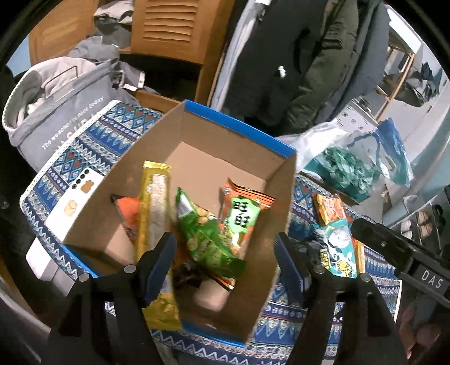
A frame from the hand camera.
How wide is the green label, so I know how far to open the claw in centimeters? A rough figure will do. 4 centimeters
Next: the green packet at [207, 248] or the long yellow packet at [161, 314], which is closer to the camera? the long yellow packet
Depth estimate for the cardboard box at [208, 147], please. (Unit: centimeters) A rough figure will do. 36 centimeters
